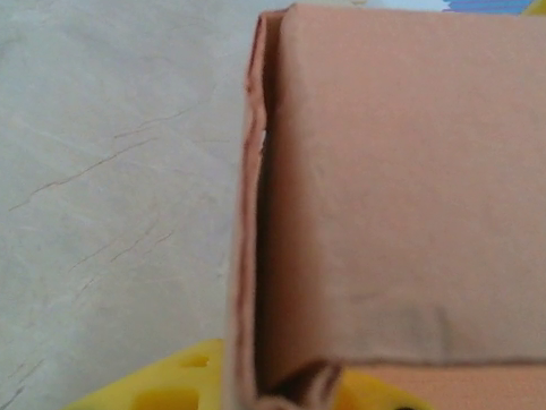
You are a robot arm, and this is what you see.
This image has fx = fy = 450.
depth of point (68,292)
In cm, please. Depth: 12.3cm.
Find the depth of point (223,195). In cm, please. 19.3cm from the camera.
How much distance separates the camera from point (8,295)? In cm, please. Around 11.2cm.
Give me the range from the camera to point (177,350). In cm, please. I'd say 13.6cm.
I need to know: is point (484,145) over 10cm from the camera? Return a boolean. false
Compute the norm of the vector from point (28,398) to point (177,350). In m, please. Roughly 0.044m.
